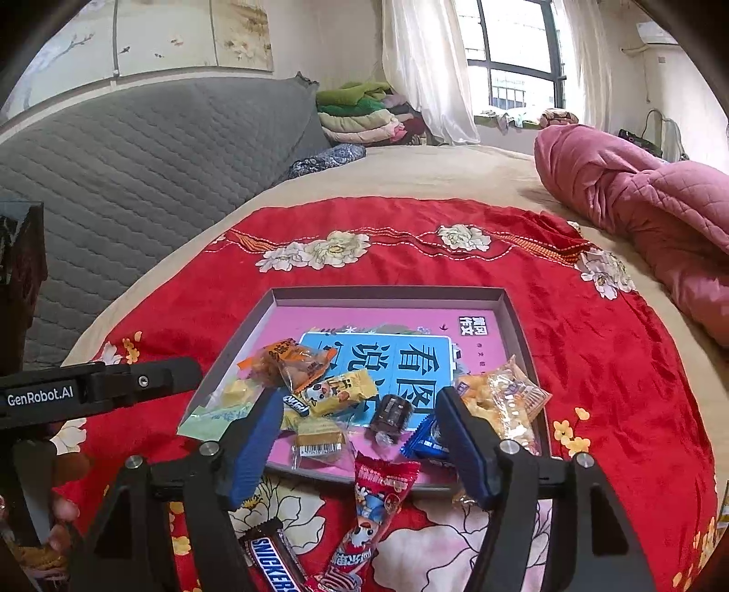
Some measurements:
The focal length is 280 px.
The distance from the camera to point [537, 368] is twenty-four centimetres.
Point [575, 173] sits forty-six centimetres from the camera.
The distance between the camera and point [574, 253] comes out to thirty-seven centimetres.
The range from the camera to point [174, 424] is twenty-three centimetres.
